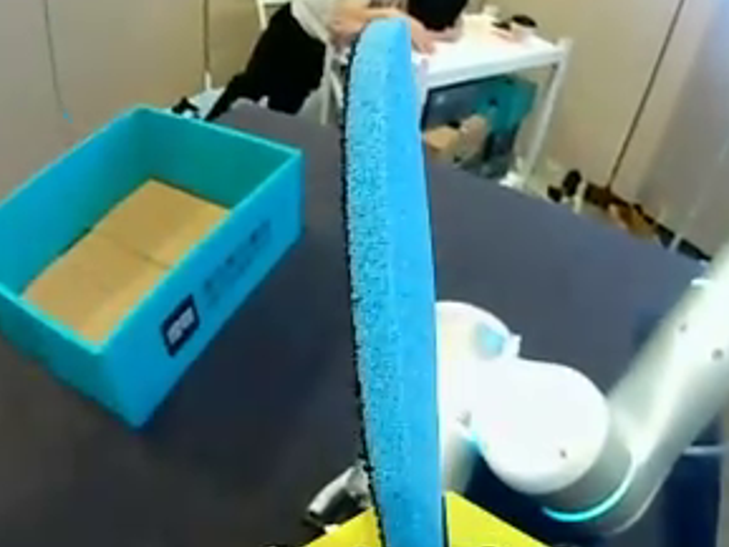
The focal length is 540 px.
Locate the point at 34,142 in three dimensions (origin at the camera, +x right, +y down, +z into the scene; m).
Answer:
(-1.289, -0.508, 1.735)

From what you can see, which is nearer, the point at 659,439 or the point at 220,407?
the point at 659,439

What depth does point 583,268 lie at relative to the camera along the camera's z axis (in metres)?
0.777

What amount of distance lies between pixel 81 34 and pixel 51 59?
0.160 m

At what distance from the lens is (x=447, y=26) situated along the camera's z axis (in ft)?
5.185

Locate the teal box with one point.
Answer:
[142, 281]

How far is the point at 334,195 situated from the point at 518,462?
0.580 m

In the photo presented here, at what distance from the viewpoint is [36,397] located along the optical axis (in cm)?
53.5

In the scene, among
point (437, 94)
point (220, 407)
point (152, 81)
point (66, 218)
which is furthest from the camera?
point (152, 81)

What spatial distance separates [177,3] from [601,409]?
2.378m

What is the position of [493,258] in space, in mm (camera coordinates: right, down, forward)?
(189, -23, 772)

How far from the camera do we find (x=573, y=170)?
2.234 meters

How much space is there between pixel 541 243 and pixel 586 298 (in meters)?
0.125

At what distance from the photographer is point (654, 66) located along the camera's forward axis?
5.732 feet

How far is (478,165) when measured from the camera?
183.1 centimetres

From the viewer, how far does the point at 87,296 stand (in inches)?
25.44

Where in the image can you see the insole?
[389, 331]

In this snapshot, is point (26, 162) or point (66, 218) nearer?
point (66, 218)

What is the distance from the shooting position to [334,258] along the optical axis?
2.438 ft
